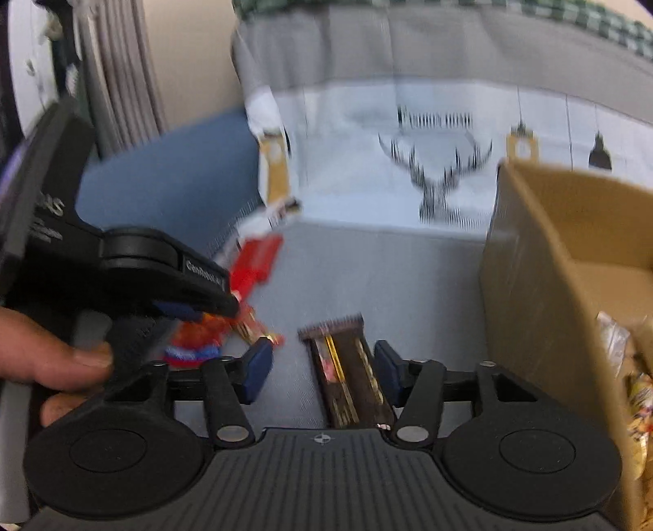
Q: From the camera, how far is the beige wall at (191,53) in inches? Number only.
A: 24.5
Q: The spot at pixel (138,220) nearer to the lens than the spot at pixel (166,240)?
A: No.
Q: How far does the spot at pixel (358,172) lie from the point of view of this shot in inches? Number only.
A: 19.2
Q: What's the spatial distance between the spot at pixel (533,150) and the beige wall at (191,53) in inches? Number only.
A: 33.7
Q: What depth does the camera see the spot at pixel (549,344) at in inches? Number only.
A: 4.5
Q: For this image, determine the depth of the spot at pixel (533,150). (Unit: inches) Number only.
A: 15.1
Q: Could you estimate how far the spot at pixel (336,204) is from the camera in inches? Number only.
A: 18.4
